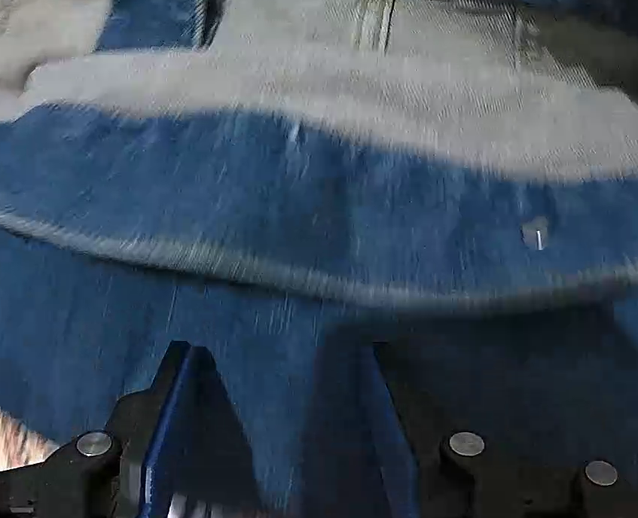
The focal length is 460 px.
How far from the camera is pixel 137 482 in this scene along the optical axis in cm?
6.6

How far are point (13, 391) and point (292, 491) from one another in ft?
0.31

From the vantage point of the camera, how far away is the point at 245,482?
4.61 inches

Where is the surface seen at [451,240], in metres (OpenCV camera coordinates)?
(0.034, -0.005, 0.117)

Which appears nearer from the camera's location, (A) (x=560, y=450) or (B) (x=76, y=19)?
(A) (x=560, y=450)

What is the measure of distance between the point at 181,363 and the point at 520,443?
0.09 meters

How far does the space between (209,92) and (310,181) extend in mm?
42

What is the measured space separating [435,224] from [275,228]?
41 millimetres

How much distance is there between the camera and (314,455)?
11.7cm

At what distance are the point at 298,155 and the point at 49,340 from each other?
94 mm

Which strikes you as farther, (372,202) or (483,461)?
(372,202)

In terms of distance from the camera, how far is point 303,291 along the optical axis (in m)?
0.12

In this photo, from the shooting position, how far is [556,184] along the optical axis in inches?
4.69

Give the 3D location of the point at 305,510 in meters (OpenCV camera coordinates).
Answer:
(-0.002, 0.070, 0.116)

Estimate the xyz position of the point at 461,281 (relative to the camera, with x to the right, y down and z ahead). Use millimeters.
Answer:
(36, 6, 113)

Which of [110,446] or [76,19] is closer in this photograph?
[110,446]

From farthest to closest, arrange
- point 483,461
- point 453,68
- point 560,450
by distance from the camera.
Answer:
point 453,68
point 560,450
point 483,461

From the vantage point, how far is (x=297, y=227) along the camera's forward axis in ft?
0.38

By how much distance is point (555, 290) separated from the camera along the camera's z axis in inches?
4.31

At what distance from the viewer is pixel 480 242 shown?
11.6 centimetres

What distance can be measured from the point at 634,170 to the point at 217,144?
4.91 inches

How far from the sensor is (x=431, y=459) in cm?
7.5

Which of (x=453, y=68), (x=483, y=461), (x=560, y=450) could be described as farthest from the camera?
(x=453, y=68)
